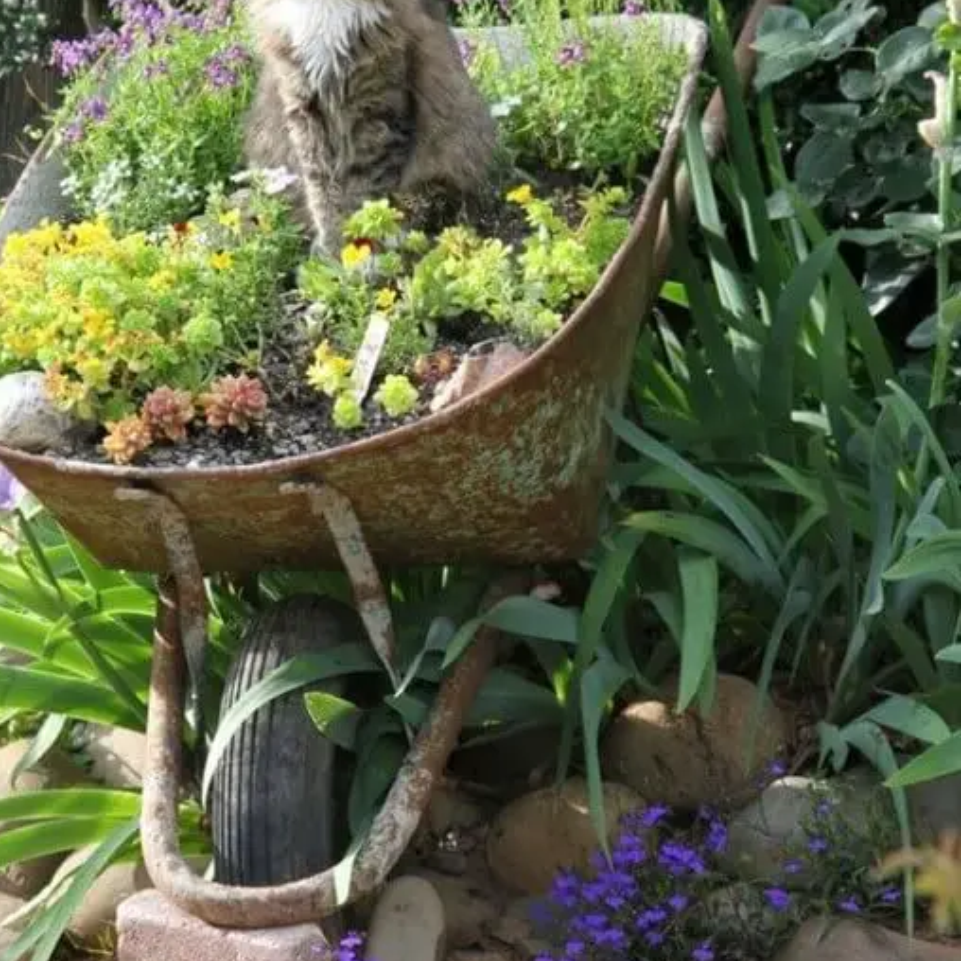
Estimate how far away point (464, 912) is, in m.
2.85
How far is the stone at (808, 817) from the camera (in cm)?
279.7
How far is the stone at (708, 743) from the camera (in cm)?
294.9
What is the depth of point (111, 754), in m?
3.18
